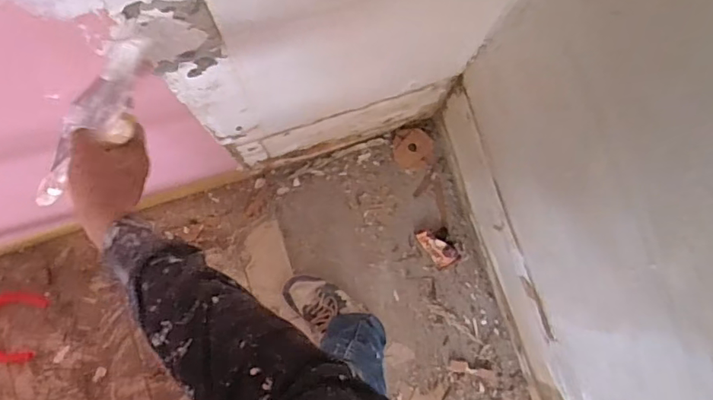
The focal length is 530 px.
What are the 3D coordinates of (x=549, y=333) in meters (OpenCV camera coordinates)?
(0.387, 0.267, 1.076)

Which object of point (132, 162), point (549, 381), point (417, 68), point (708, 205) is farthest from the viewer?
point (549, 381)

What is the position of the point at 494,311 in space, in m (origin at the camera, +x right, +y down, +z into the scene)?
(0.346, 0.281, 1.350)

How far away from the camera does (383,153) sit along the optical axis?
4.646 feet

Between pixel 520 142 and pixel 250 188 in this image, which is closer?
pixel 520 142

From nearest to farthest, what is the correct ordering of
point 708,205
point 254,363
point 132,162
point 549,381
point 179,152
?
point 254,363
point 132,162
point 708,205
point 549,381
point 179,152

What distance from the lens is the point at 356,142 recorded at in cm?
140.4

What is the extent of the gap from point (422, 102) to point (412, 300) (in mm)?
501

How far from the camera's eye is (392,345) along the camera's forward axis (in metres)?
1.37

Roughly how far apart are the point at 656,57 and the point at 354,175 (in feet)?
2.73

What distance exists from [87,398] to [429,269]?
0.91 m

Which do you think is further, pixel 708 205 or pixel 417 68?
pixel 417 68

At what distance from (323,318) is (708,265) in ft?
2.86

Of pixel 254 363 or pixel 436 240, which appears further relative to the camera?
pixel 436 240

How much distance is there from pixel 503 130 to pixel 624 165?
0.37 meters

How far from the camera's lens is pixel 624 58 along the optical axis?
73.6 centimetres

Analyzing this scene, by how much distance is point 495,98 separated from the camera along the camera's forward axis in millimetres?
1083

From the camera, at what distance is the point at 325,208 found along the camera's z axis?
1408 mm

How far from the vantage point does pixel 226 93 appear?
81.9cm

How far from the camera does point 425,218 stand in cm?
140.1

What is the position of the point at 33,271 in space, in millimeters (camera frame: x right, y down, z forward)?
(-832, 184, 1360)

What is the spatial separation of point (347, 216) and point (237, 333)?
101.1 centimetres

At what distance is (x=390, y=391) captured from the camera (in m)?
1.34
